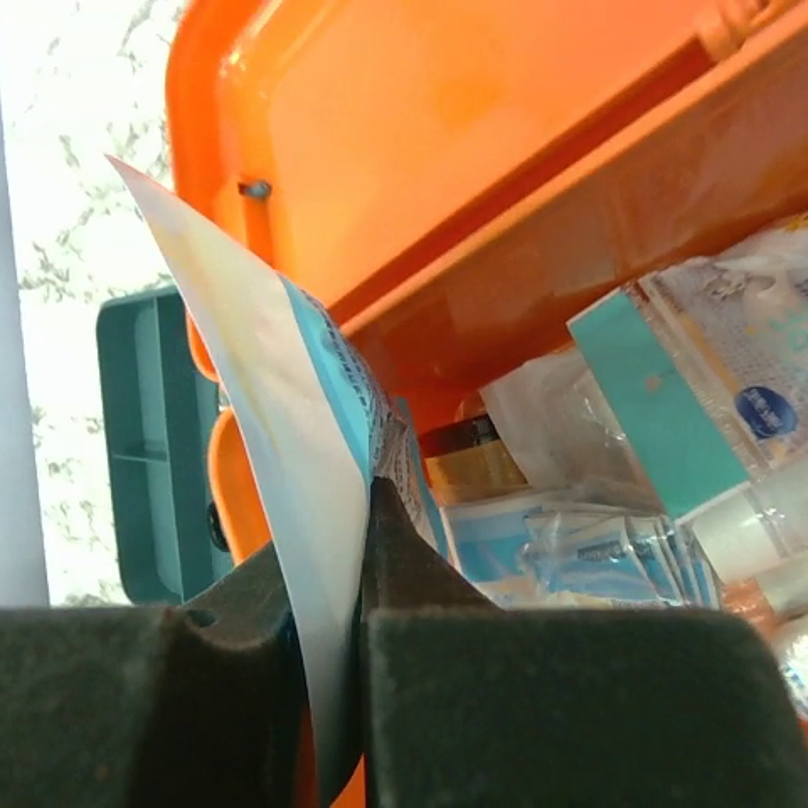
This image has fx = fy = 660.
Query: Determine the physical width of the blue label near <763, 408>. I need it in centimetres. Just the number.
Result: 1.1
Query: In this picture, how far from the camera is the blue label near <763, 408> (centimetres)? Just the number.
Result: 16.4
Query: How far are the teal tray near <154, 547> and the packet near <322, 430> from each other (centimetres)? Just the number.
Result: 42.3
